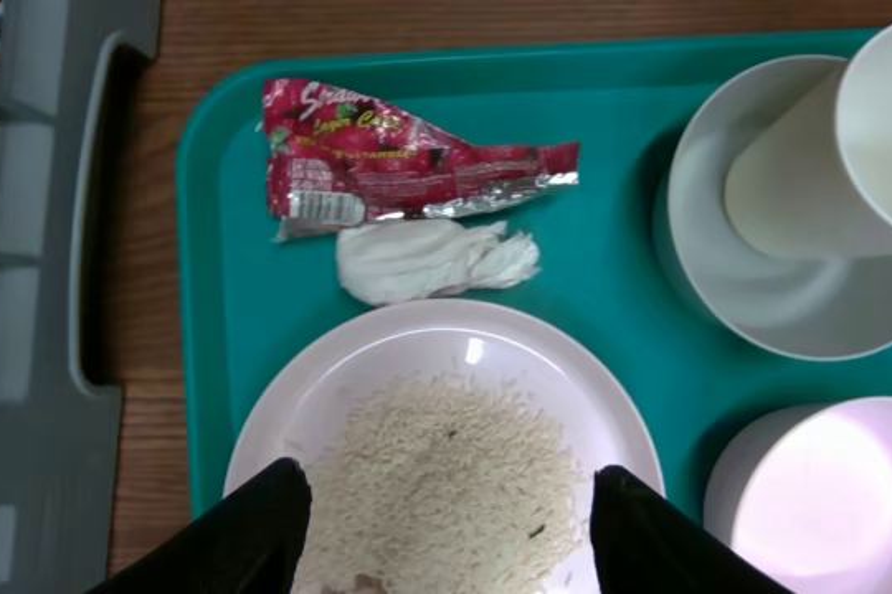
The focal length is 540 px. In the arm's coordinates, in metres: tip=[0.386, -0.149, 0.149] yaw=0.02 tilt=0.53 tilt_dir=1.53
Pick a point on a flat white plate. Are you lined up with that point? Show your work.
Flat white plate: pixel (445, 335)
Where the gripper would land: (436, 398)
Offset right in the image ~ 0.003 m
Offset up in the image ~ 0.028 m
Image right, in the arm's axes = (cos(yaw), sin(yaw)) = (cos(0.02), sin(0.02)) = (1.000, 0.020)
Image up, in the arm's axes = (-sin(yaw), cos(yaw)) = (-0.020, 1.000)
Move = offset right * image right + offset up * image up = 0.003 * (1.000, 0.020) + 0.028 * (-0.020, 1.000) = (0.002, 0.028) m
Goal = tip + move = (0.386, -0.149) + (0.002, 0.028) = (0.388, -0.121) m
Length of the move = sqrt(0.002**2 + 0.028**2) = 0.028 m
Lined up (within 0.02 m)? 0.028 >= 0.02, so no
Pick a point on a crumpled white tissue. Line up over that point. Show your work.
Crumpled white tissue: pixel (435, 261)
Where the gripper would land: (436, 398)
Offset right in the image ~ -0.002 m
Offset up in the image ~ 0.058 m
Image right, in the arm's axes = (cos(yaw), sin(yaw)) = (cos(0.02), sin(0.02)) = (1.000, 0.020)
Image up, in the arm's axes = (-sin(yaw), cos(yaw)) = (-0.020, 1.000)
Move = offset right * image right + offset up * image up = -0.002 * (1.000, 0.020) + 0.058 * (-0.020, 1.000) = (-0.003, 0.058) m
Goal = tip + move = (0.386, -0.149) + (-0.003, 0.058) = (0.383, -0.091) m
Length of the move = sqrt((-0.003)**2 + 0.058**2) = 0.058 m
Lined up to begin with (within 0.02 m)? 0.058 >= 0.02, so no
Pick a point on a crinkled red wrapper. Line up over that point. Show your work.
Crinkled red wrapper: pixel (402, 165)
Where the gripper would land: (436, 398)
Offset right in the image ~ -0.016 m
Offset up in the image ~ 0.096 m
Image right, in the arm's axes = (cos(yaw), sin(yaw)) = (cos(0.02), sin(0.02)) = (1.000, 0.020)
Image up, in the arm's axes = (-sin(yaw), cos(yaw)) = (-0.020, 1.000)
Move = offset right * image right + offset up * image up = -0.016 * (1.000, 0.020) + 0.096 * (-0.020, 1.000) = (-0.018, 0.096) m
Goal = tip + move = (0.386, -0.149) + (-0.018, 0.096) = (0.368, -0.053) m
Length of the move = sqrt((-0.018)**2 + 0.096**2) = 0.098 m
Lined up to begin with (within 0.02 m)? 0.098 >= 0.02, so no
